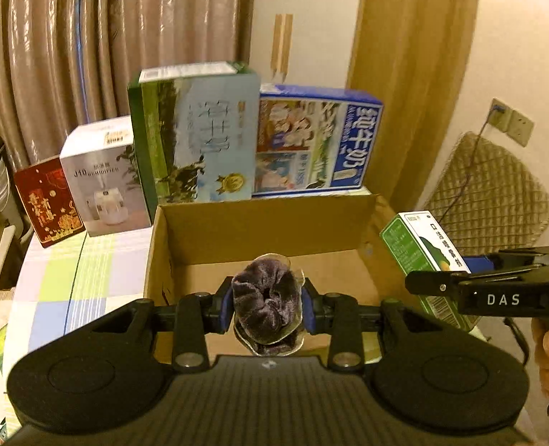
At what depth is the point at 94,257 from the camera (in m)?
0.401

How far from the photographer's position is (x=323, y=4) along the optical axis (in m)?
0.529

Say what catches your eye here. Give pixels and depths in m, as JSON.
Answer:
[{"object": "open cardboard box", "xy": [265, 224], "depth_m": 0.389}, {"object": "dark velvet scrunchie", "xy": [265, 299], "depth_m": 0.128}]

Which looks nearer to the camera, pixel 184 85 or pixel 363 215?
pixel 184 85

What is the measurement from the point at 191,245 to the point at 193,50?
1112 mm

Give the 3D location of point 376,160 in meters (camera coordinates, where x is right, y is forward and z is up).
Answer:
(0.306, 0.749, 0.188)

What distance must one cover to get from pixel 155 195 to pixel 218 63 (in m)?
0.259

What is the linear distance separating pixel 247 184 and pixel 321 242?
0.177m

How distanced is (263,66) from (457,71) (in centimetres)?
75.3

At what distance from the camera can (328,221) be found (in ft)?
1.353

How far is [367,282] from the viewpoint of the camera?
0.433 metres

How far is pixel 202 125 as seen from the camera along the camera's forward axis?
385mm

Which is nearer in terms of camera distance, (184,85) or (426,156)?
(184,85)

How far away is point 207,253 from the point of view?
1.340 feet

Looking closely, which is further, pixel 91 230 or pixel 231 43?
pixel 231 43

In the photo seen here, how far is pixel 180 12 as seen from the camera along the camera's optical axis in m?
0.863

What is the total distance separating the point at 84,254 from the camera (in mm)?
402

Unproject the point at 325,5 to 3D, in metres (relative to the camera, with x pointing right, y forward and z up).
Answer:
(0.140, 0.529, 0.576)
